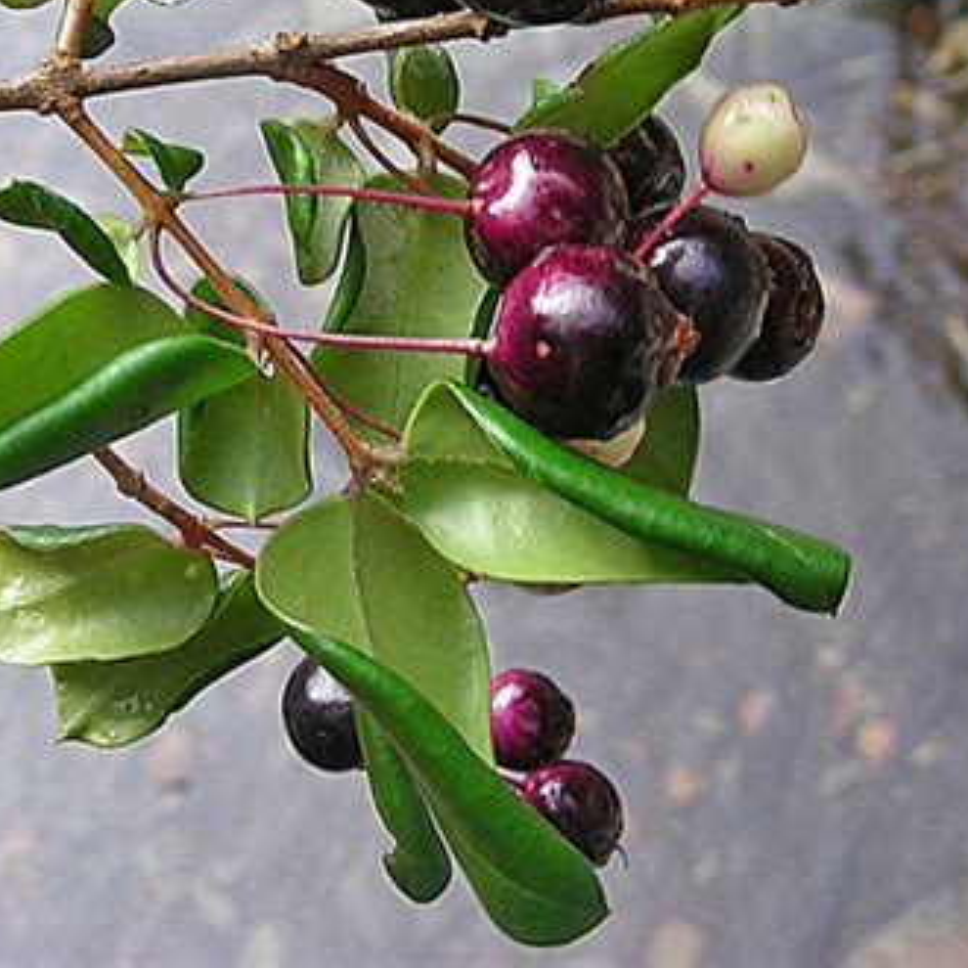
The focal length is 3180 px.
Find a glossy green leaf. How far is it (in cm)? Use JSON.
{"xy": [670, 514], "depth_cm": 17.1}
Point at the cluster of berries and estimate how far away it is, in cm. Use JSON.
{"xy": [511, 740], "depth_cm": 20.1}
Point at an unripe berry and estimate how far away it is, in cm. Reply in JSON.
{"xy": [752, 139], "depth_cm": 19.1}
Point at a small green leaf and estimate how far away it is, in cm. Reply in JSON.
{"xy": [63, 391], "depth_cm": 18.0}
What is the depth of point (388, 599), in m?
0.18
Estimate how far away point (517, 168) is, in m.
0.18
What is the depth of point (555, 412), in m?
0.18
